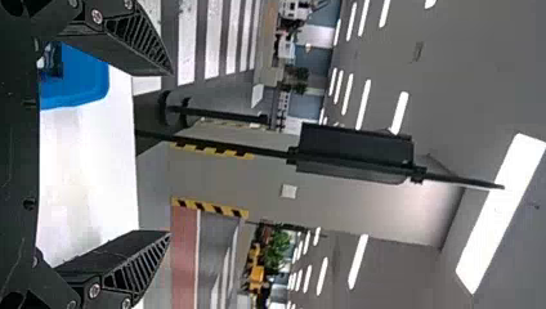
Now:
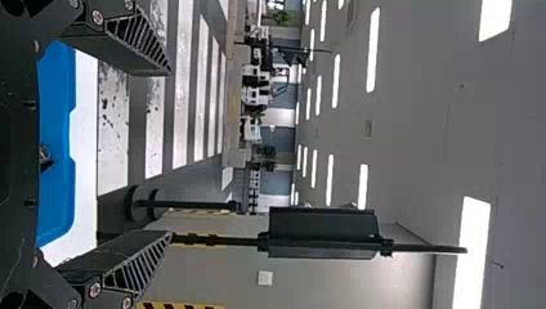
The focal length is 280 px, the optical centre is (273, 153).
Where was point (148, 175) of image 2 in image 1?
[181, 82]
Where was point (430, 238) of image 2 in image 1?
[463, 173]
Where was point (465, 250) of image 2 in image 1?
[502, 187]
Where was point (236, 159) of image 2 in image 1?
[267, 77]
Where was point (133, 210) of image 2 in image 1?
[167, 115]
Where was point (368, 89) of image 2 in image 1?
[427, 5]
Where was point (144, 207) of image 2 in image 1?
[178, 113]
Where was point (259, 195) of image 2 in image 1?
[287, 117]
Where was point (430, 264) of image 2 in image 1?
[457, 196]
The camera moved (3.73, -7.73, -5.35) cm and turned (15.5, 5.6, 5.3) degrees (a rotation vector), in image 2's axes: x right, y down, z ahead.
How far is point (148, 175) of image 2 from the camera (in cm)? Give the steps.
Match in image 1: (181, 82)
Lens distortion: small
With the camera's turn undone = (181, 82) rotated by (-15.5, -5.6, -5.3) degrees = (150, 168)
Parallax in y = 168 - 175 = -7 px, too small to triangulate
Depth by eye ≈ 267.7 cm
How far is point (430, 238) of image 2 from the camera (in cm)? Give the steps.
Match in image 1: (463, 173)
Lens distortion: small
With the camera's turn undone = (463, 173) rotated by (-15.5, -5.6, -5.3) degrees = (438, 232)
Parallax in x = 438 - 430 = 8 px, too small to triangulate
Depth by eye ≈ 259.9 cm
